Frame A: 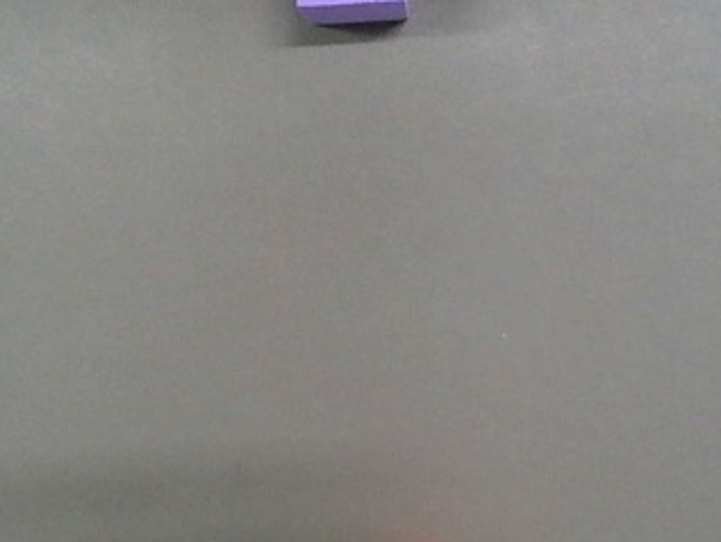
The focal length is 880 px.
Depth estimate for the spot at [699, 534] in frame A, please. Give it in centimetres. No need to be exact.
56 centimeters
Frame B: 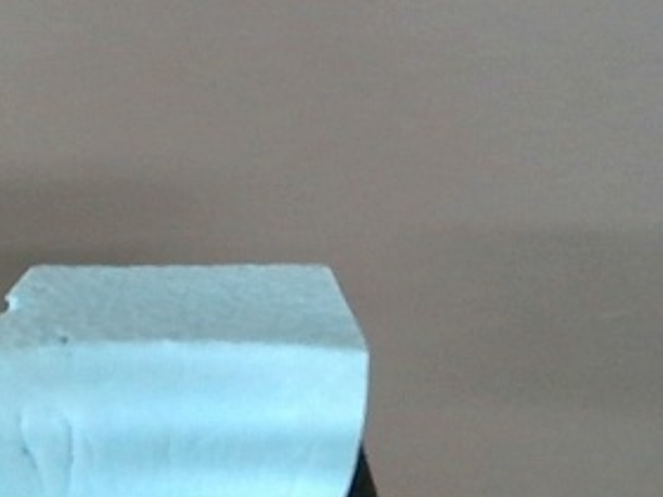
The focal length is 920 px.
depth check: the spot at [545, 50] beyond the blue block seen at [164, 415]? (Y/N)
Y
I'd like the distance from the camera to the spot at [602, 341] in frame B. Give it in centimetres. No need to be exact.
36 centimeters
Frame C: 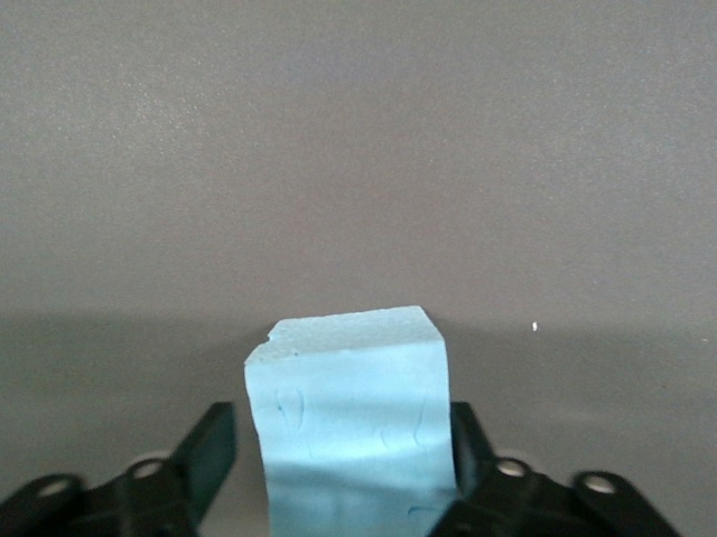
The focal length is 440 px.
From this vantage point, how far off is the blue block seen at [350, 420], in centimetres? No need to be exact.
13 centimeters
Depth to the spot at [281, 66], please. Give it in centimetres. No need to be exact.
17 centimeters
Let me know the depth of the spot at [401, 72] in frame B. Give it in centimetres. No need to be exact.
32 centimeters
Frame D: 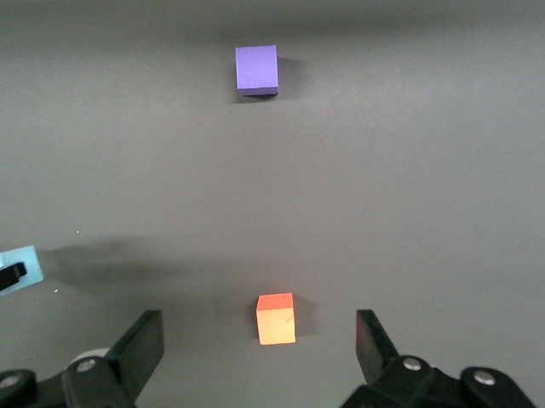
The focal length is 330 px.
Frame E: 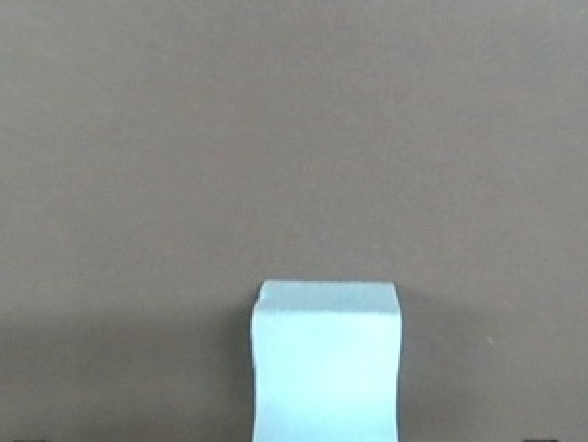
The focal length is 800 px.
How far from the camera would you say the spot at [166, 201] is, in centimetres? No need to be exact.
37 centimeters
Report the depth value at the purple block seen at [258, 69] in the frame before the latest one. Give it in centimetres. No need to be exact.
49 centimeters
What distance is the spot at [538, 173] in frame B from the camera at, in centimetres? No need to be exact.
34 centimeters
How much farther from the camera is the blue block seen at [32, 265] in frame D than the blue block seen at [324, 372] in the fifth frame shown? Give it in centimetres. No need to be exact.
24 centimeters
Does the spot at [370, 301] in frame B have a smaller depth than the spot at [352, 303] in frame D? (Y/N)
Y
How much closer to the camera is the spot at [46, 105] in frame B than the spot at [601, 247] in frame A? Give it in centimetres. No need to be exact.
23 centimeters
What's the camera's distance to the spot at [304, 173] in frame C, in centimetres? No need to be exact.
17 centimeters
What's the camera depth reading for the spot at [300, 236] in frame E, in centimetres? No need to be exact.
36 centimeters
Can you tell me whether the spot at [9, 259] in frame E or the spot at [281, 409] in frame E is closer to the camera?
The spot at [281, 409] in frame E
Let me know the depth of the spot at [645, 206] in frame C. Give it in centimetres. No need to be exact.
17 centimeters
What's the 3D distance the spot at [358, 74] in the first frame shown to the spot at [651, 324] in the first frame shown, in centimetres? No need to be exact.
24 centimeters
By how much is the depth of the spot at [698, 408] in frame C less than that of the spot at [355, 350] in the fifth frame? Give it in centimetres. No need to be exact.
13 centimeters
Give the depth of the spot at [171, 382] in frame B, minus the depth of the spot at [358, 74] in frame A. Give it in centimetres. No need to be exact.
-41 centimeters
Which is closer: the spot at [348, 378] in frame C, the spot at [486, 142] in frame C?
The spot at [348, 378] in frame C
